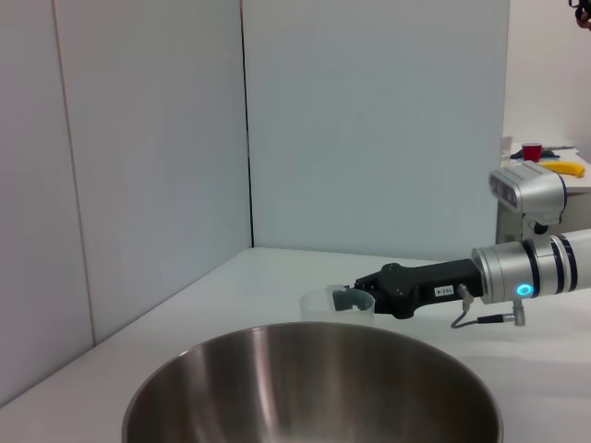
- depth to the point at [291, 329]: 42 cm.
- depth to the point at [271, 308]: 71 cm.
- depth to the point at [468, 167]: 84 cm.
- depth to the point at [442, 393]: 37 cm.
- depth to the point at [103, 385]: 54 cm.
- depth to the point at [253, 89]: 92 cm.
